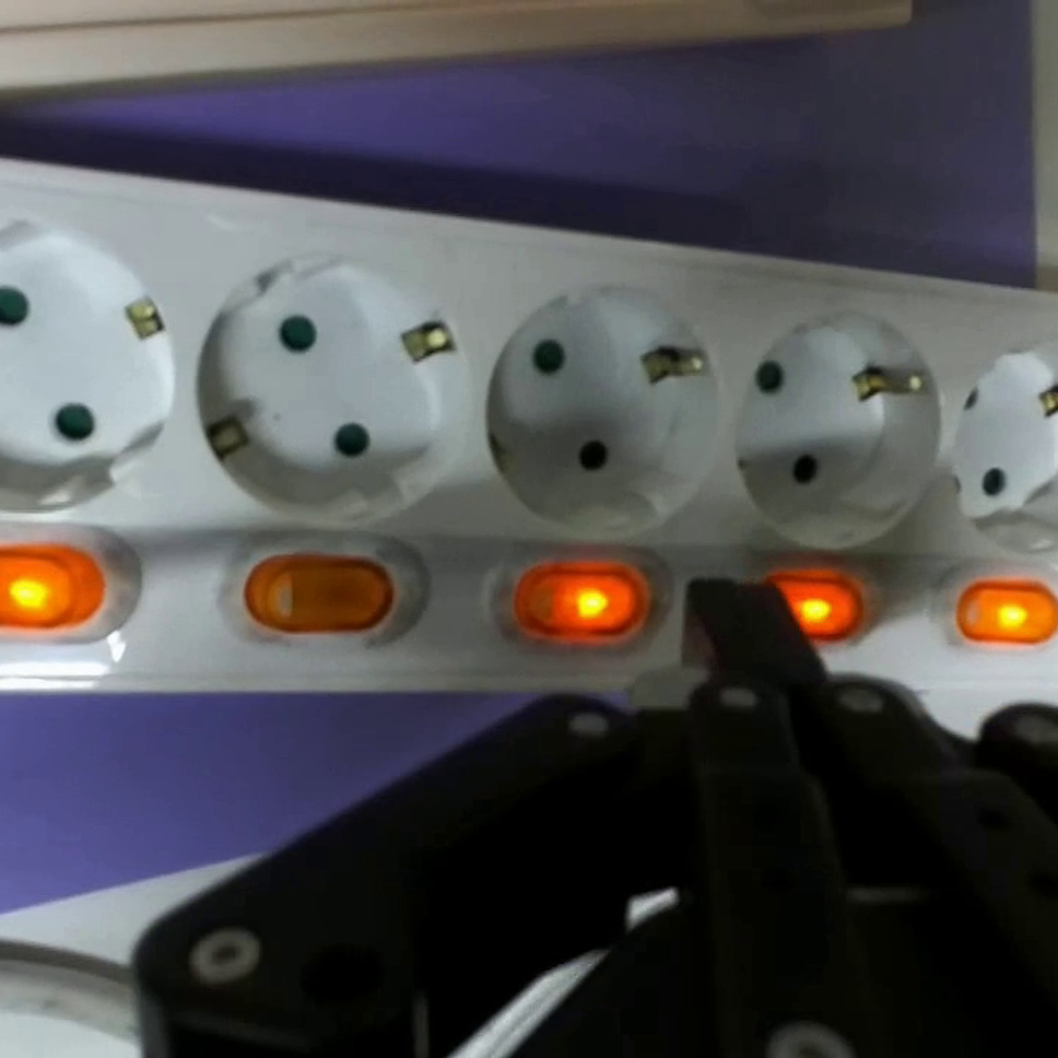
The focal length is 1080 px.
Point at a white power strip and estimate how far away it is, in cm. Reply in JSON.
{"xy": [237, 321], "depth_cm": 16.6}
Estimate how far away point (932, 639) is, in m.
0.20
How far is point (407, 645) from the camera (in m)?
0.17
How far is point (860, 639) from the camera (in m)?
0.19
